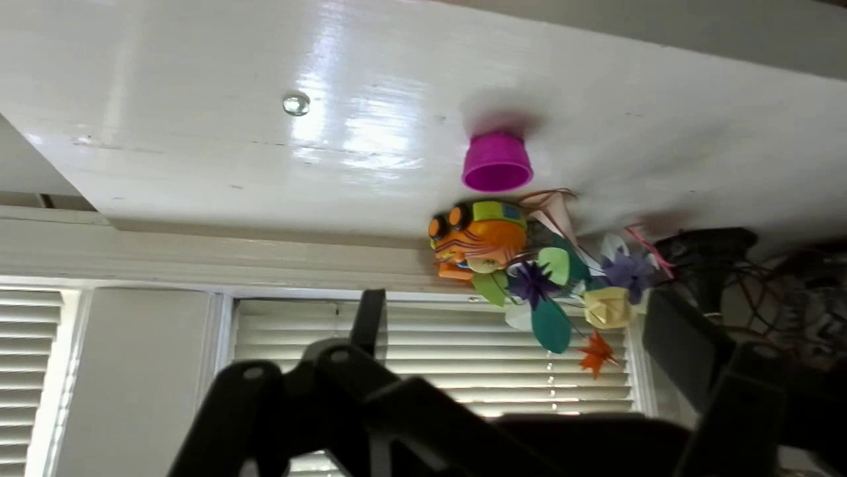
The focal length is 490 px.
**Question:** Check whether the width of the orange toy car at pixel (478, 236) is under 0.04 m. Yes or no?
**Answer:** No

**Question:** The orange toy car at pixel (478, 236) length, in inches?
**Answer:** That's around 4.5 in.

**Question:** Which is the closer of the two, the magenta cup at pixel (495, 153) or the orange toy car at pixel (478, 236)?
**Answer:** That would be the magenta cup.

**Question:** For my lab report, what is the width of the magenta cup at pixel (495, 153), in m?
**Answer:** About 0.052 m across.

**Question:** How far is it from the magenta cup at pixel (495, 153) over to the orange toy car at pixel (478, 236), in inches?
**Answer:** Around 6.1 in, point to point.

